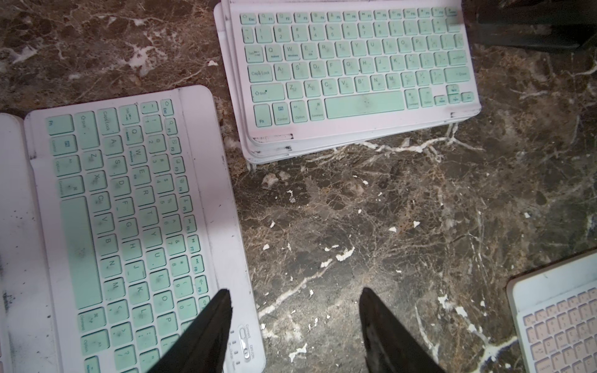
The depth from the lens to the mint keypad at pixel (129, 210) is 18 centimeters.
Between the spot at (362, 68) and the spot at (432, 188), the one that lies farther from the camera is the spot at (432, 188).
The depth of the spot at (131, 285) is 17 centimeters.
